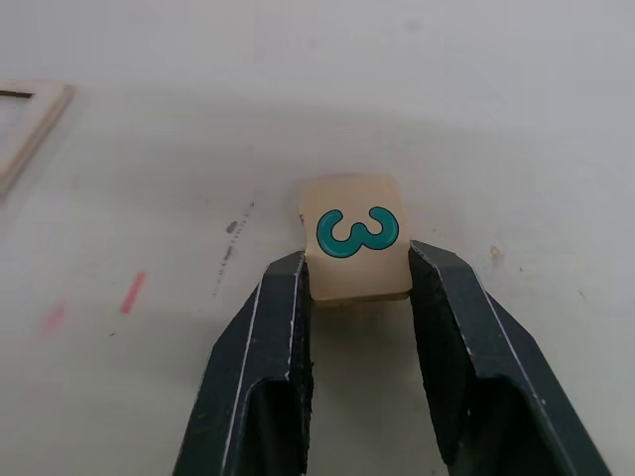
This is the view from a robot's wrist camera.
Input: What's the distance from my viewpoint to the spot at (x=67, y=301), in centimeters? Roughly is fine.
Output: About 11 cm.
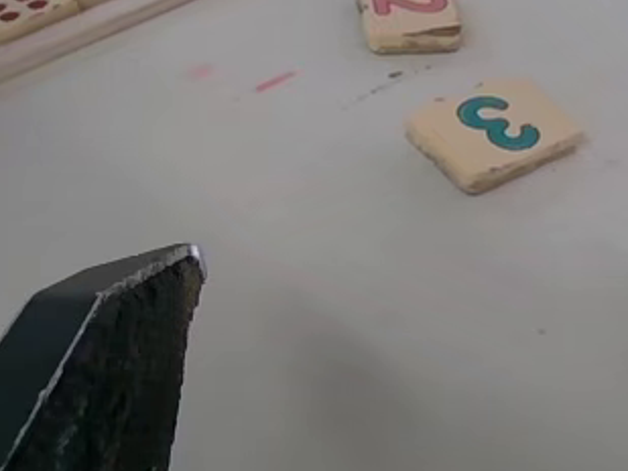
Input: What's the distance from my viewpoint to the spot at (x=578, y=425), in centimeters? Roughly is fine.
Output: About 13 cm.
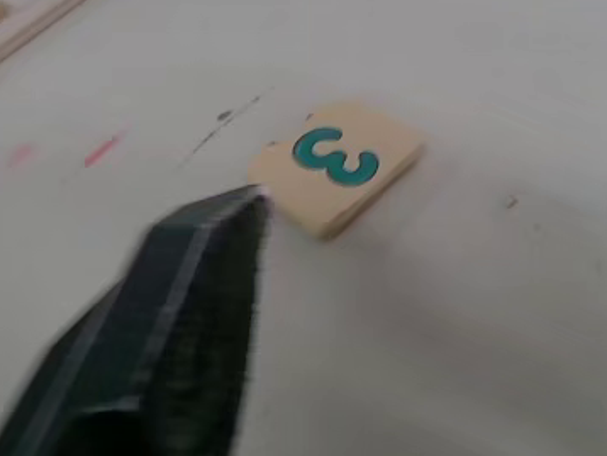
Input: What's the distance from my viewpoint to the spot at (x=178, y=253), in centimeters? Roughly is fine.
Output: About 8 cm.
